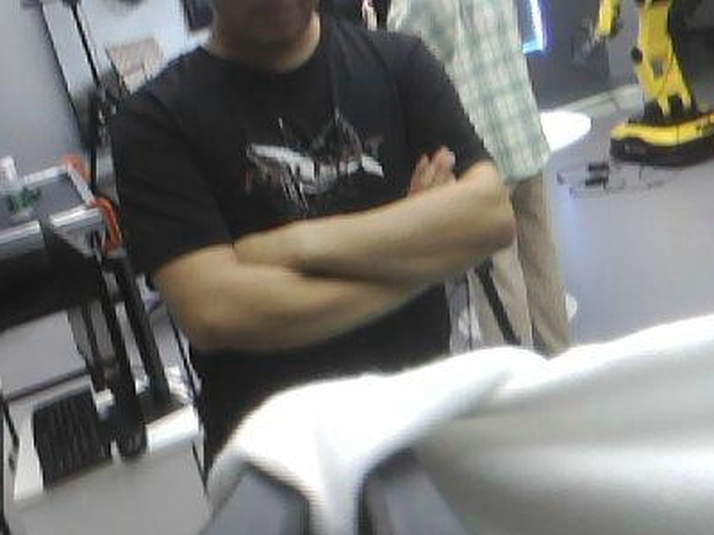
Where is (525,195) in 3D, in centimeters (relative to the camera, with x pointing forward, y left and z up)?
(236.4, -44.9, 19.4)

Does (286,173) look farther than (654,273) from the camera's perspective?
No

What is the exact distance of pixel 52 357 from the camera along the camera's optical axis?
344.1cm

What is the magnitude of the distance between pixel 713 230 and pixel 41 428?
297.7cm

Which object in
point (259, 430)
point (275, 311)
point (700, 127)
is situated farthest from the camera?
point (700, 127)

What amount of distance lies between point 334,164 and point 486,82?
1200 mm

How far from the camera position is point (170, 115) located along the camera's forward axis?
38.84 inches

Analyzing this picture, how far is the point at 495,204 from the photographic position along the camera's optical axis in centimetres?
99.8

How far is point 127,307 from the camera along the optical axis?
6.439ft

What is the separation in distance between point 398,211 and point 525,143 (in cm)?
132.7

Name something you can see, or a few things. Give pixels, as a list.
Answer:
- T-shirt (661, 448)

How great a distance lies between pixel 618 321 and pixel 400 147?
245.5 cm

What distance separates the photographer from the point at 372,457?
10.1 cm

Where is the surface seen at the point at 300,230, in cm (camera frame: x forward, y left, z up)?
(95.2, 6.1, 4.0)

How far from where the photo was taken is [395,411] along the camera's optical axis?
0.113m

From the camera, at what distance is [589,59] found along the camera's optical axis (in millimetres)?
5879

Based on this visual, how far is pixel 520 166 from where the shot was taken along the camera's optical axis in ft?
7.283

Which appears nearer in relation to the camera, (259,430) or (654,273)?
(259,430)
